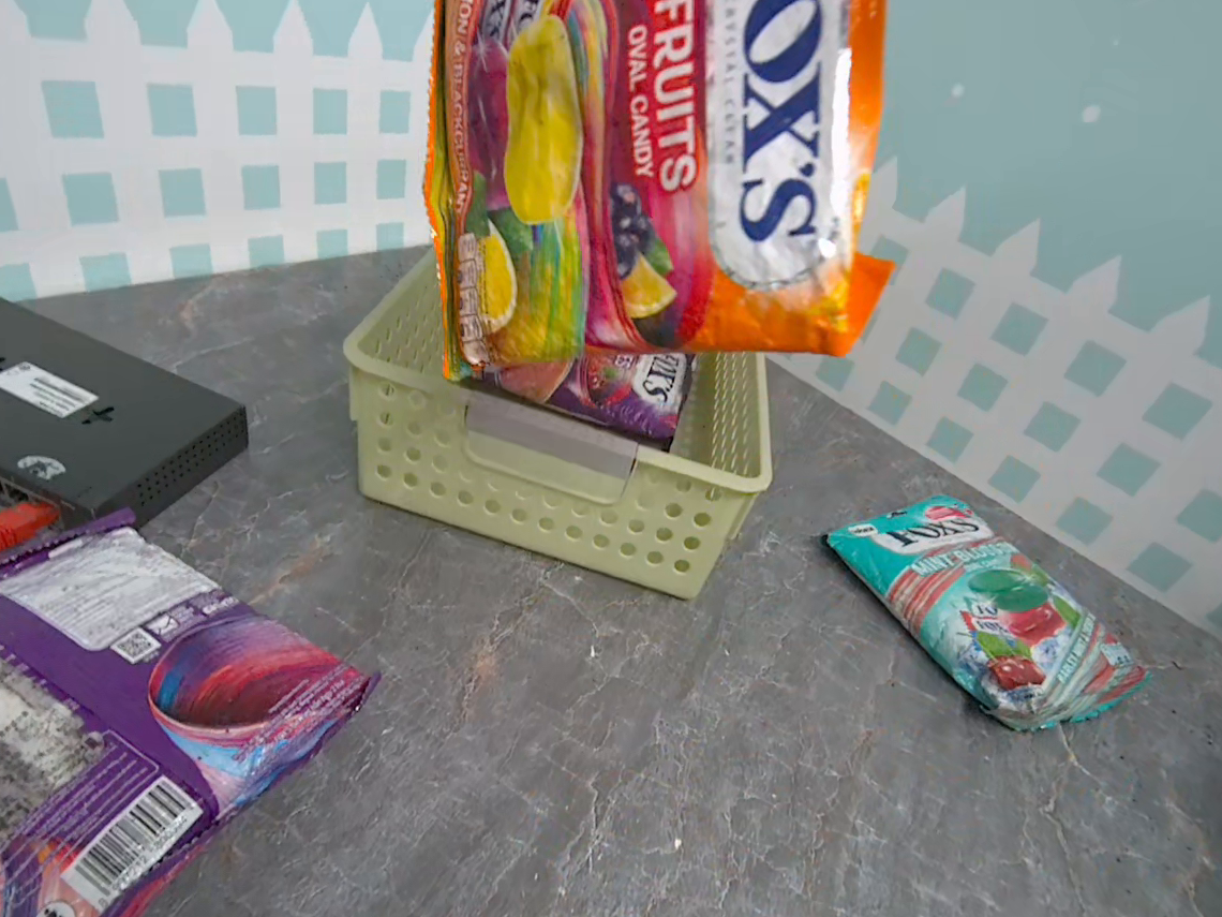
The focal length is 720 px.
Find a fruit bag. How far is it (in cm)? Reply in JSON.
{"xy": [979, 605], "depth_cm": 40.4}
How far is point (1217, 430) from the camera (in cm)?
50.7
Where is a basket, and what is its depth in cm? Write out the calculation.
Position in the image: (472, 458)
Endpoints: (350, 367), (765, 490)
Apparent size = √((765 - 350)² + (490 - 367)²) = 433 px
True size ≈ 19.8 cm
Distance = focal length × true size / apparent size = 720 × 19.8 / 433 = 32.9 cm
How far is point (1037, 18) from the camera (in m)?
0.500
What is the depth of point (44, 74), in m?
0.433
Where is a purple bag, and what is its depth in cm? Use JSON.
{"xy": [49, 716], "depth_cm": 24.1}
